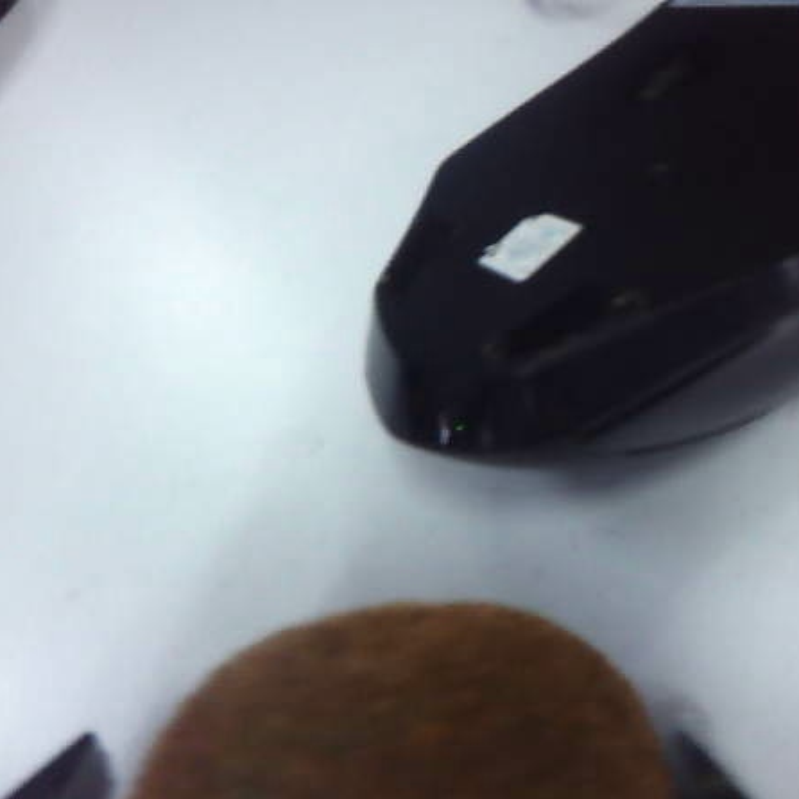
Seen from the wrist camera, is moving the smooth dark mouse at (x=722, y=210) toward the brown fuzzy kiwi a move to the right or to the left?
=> left
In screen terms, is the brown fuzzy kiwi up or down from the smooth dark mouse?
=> down
